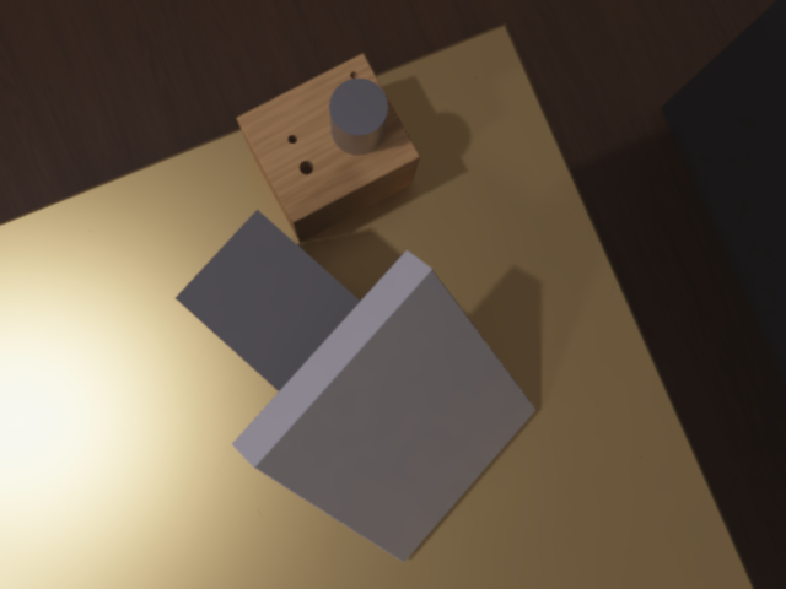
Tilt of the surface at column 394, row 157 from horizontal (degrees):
0
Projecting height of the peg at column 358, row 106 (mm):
42
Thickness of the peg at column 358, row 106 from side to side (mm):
29
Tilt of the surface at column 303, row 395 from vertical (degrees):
56
